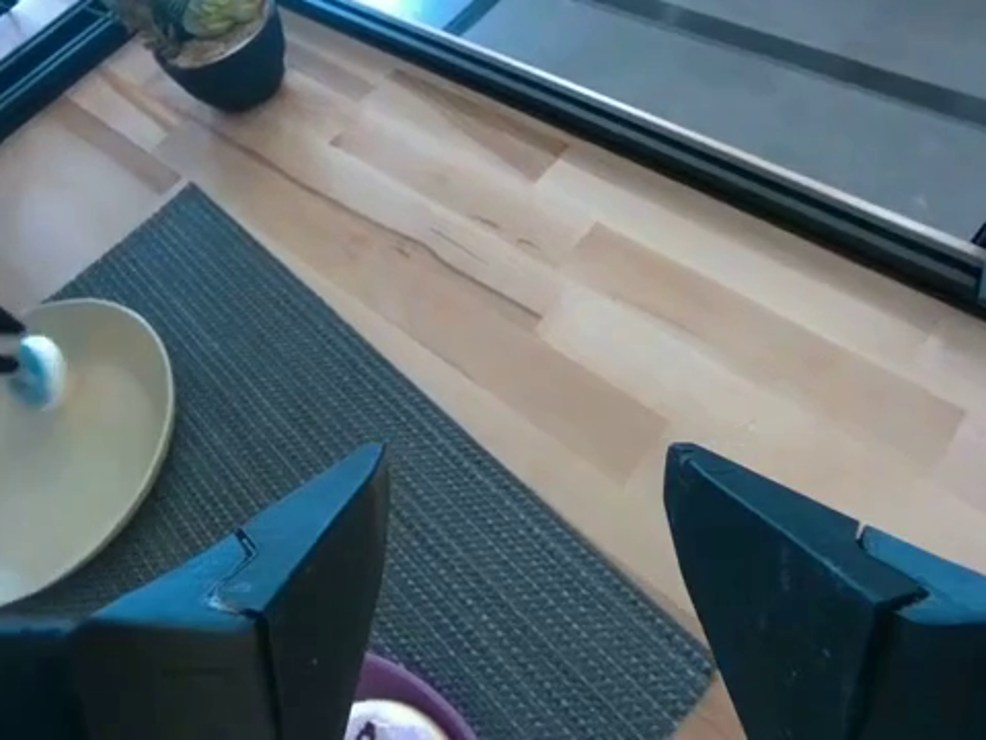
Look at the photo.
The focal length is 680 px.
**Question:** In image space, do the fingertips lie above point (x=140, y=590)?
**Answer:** yes

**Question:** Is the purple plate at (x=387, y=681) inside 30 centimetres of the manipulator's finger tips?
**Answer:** yes

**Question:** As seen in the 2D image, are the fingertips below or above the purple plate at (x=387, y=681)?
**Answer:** above

